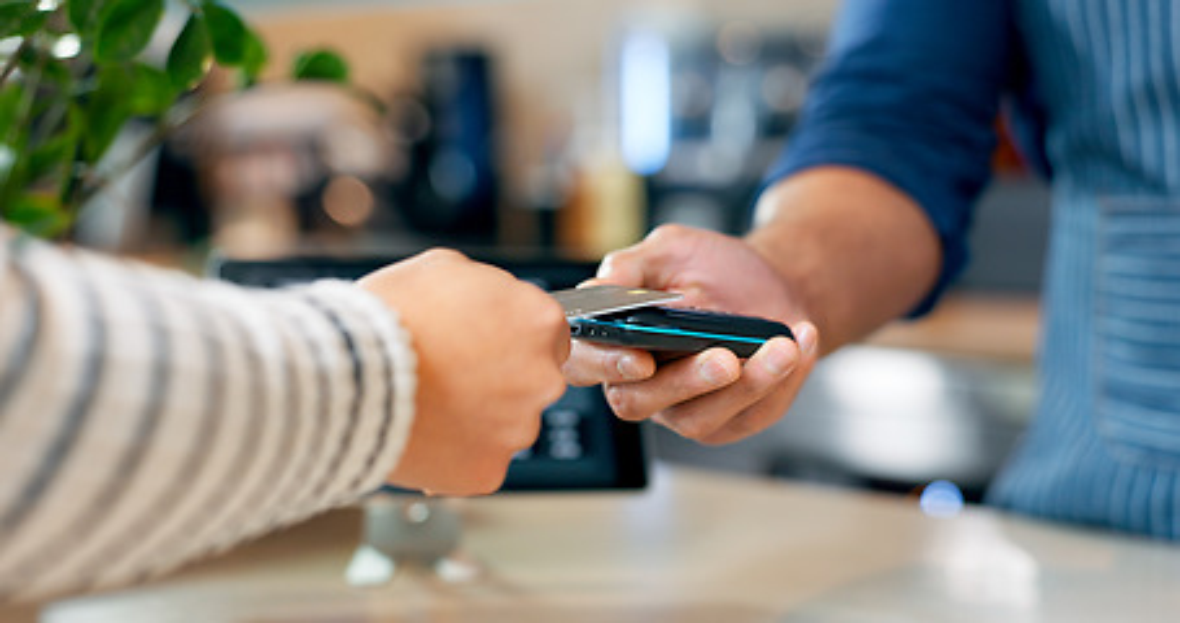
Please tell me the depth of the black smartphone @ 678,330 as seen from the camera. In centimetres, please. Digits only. 103.8
